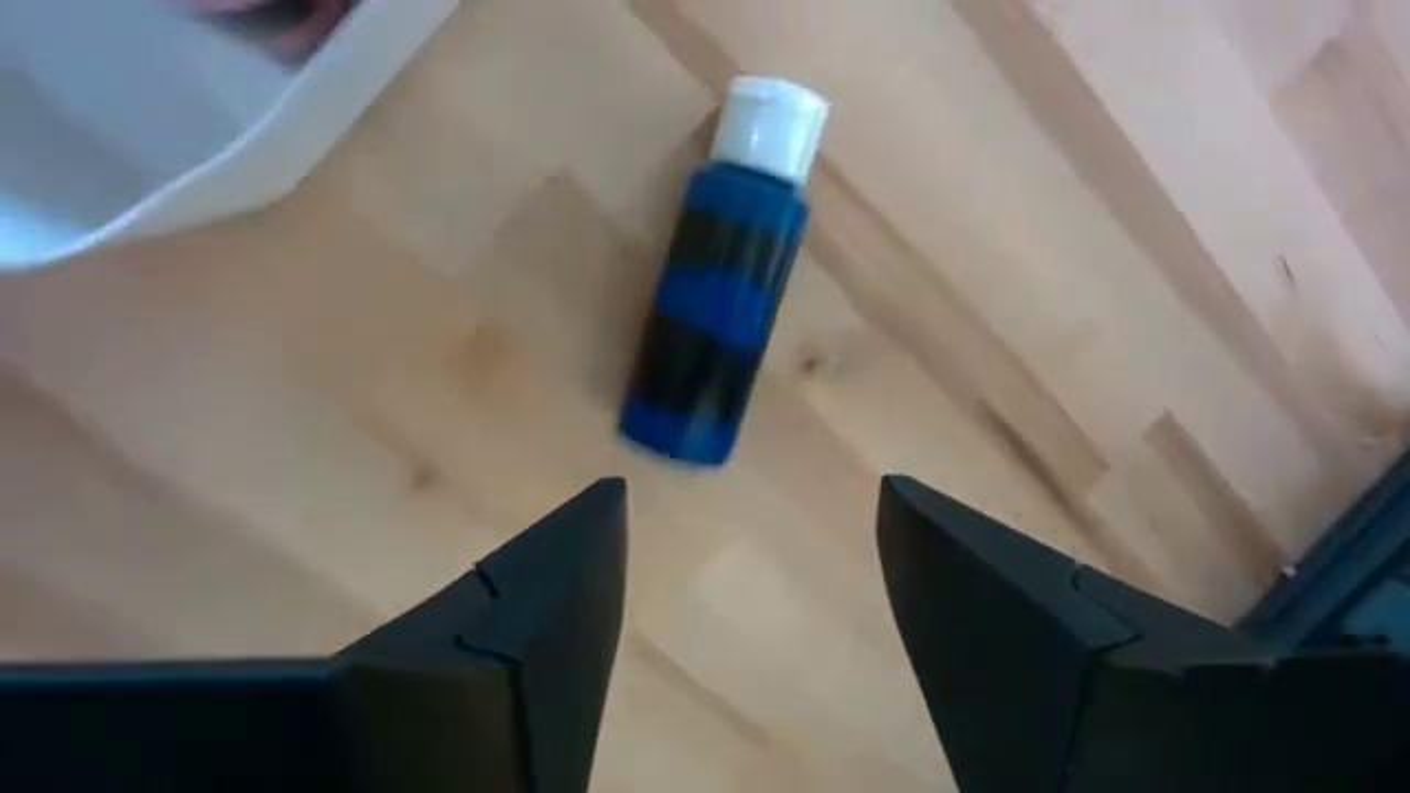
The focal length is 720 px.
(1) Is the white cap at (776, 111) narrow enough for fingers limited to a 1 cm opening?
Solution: No
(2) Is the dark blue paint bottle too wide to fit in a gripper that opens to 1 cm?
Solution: Yes
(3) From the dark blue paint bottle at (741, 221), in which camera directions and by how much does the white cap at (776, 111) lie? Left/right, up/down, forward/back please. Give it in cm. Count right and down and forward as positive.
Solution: +0.9, -2.7, -0.1
